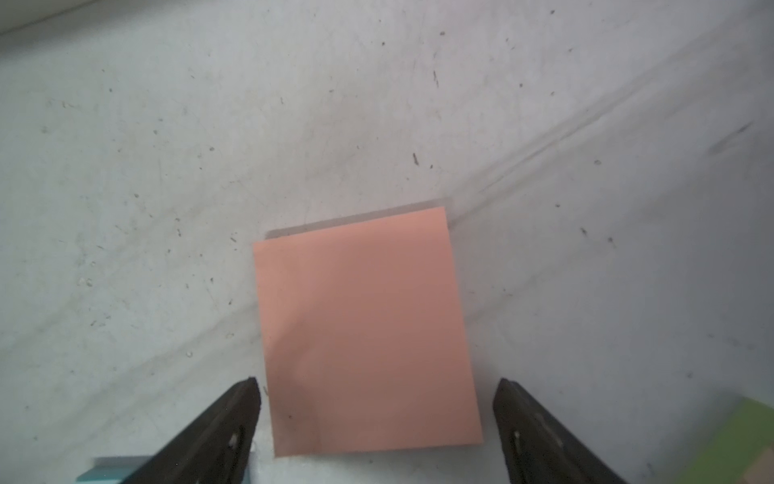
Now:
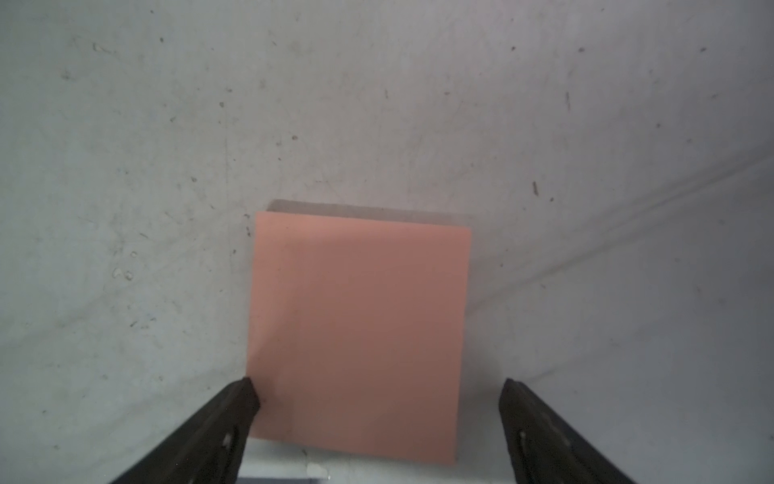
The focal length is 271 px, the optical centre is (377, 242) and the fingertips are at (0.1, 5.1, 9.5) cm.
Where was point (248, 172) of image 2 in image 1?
[178, 183]
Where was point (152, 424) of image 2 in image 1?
[109, 411]
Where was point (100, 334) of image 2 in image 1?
[69, 335]
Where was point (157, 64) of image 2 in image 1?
[107, 109]
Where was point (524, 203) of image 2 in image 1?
[407, 174]
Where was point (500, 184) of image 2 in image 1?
[384, 160]
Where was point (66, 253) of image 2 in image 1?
[44, 270]
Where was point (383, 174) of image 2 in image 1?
[284, 167]
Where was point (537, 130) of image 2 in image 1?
[411, 108]
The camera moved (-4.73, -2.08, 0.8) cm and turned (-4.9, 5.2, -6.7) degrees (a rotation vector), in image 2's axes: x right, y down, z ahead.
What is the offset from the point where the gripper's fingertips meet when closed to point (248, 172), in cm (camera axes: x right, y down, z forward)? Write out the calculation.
Same point in image 1: (178, 183)
Lens distortion: small
With the camera's turn undone = (178, 183) rotated by (4.9, -5.2, 6.7) degrees = (142, 126)
Shift in x = 142 − 248 = -106 px
Pixels from centre = 142 − 377 = -235 px
Depth = (focal length × move right − pixels from centre × move ahead) ÷ shift = (271 × (-4.73) − (-235) × 0.8) ÷ (-106) = (-1281.83 − (-188)) ÷ (-106) = -1093.83 ÷ (-106) = 10.3 cm
Right of the camera ≈ -4.9 cm
Down from the camera ≈ -2.5 cm
From the fingertips = (right, down, depth) − fingertips = (-4.9, -2.5, 10.3) − (0.1, 5.1, 9.5) = (-5.0, -7.6, 0.8) cm
If I closed now, would that point be between the fingertips? no
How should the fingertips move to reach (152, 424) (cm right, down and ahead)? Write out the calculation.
Same point in image 1: (109, 411)
Lens distortion: small
With the camera's turn undone = (109, 411) rotated by (4.9, -5.2, 6.7) degrees = (51, 361)
Shift in x = 51 − 152 = -101 px
Pixels from centre = 51 − 377 = -326 px
Depth = (focal length × move right − pixels from centre × move ahead) ÷ shift = (271 × (-4.73) − (-326) × 0.8) ÷ (-101) = (-1281.83 − (-260.8)) ÷ (-101) = -1021.03 ÷ (-101) = 10.1 cm
Right of the camera ≈ -8.4 cm
Down from the camera ≈ 6.4 cm
From the fingertips = (right, down, depth) − fingertips = (-8.4, 6.4, 10.1) − (0.1, 5.1, 9.5) = (-8.5, 1.3, 0.6) cm
If I closed now, would that point be between the fingertips? no
